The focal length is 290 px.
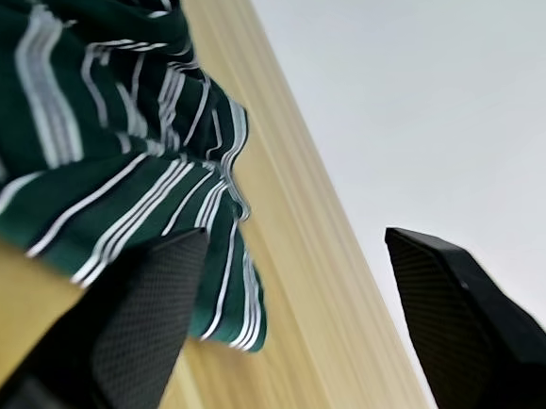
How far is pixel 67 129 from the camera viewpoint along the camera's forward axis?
0.119m

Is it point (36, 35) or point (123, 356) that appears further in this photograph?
point (36, 35)

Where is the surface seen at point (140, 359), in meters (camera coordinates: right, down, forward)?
(-0.030, 0.035, 0.062)

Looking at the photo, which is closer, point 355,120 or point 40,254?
point 40,254

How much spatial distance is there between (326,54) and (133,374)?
1.984 ft

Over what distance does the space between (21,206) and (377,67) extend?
582 millimetres

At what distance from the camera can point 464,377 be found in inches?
2.32

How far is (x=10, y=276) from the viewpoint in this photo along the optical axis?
114mm

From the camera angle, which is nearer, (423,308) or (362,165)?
(423,308)

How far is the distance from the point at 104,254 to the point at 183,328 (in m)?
0.056

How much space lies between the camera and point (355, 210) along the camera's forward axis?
58.3cm

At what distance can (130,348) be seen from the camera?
5.9 cm

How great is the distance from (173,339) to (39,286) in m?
0.084

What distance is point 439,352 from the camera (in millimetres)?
66

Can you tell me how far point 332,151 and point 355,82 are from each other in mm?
131

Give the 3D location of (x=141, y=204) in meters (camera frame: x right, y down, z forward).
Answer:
(-0.064, 0.000, 0.139)

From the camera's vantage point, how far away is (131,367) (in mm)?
59

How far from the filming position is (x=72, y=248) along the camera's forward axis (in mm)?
109

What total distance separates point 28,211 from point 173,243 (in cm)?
6.4

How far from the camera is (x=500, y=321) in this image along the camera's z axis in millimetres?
55

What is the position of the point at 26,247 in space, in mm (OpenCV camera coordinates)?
(-88, 15, 101)

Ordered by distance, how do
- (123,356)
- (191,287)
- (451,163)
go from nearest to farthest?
(123,356), (191,287), (451,163)

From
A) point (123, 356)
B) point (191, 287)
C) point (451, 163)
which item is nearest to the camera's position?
point (123, 356)
